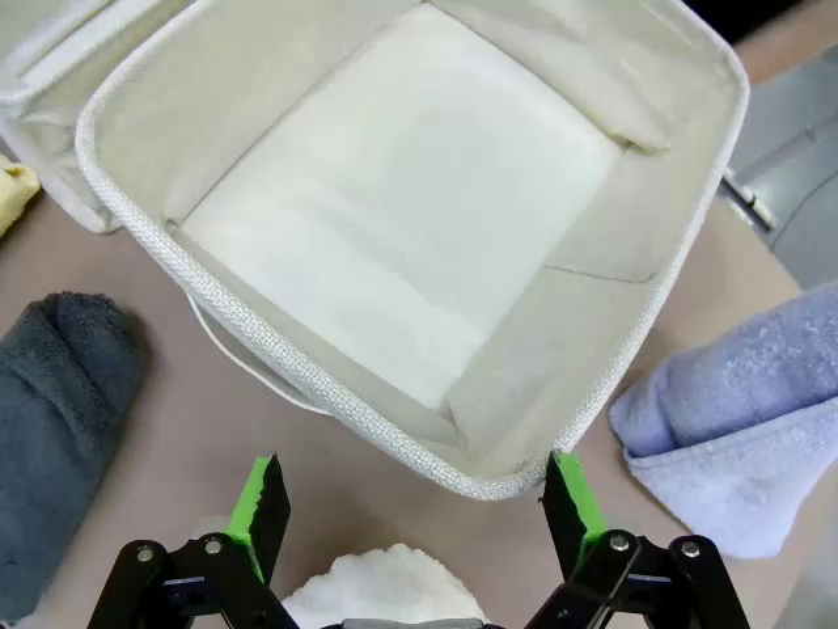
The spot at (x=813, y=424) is 138 millimetres above the table.
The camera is 266 millimetres above the table.
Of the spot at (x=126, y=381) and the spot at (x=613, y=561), the spot at (x=613, y=561) is higher.
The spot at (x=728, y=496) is 61 millimetres above the table.
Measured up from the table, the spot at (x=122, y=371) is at 39 millimetres.
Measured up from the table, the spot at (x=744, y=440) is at 103 millimetres.
